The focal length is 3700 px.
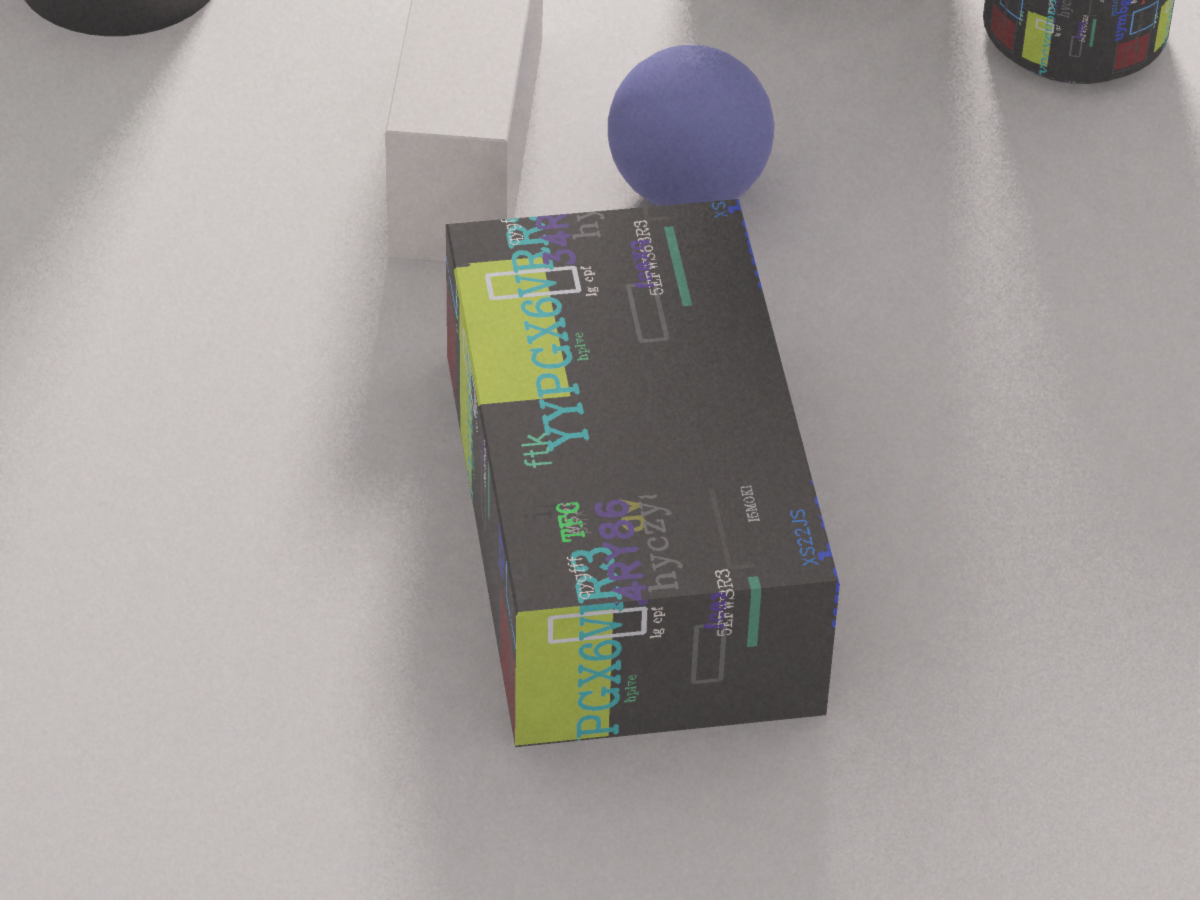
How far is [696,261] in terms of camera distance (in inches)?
45.75

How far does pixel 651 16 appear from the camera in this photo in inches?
52.77

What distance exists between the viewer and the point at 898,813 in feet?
3.569

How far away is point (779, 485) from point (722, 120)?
179 mm

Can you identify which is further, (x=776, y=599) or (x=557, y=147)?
(x=557, y=147)

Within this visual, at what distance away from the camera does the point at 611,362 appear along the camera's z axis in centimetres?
113.0

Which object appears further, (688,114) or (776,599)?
(688,114)

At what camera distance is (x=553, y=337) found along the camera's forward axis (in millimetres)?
1137

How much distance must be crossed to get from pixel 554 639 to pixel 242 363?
19.6cm

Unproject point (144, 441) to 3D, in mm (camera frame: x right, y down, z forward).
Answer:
(-146, -3, 1186)

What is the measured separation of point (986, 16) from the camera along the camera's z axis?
1326 millimetres

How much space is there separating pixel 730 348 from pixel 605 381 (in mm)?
41

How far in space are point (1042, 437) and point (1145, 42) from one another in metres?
0.185

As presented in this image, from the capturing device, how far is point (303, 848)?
3.524 feet

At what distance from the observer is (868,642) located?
44.64 inches

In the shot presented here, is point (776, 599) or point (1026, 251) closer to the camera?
point (776, 599)

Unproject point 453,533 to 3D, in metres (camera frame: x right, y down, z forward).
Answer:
(-0.046, 0.026, 1.162)
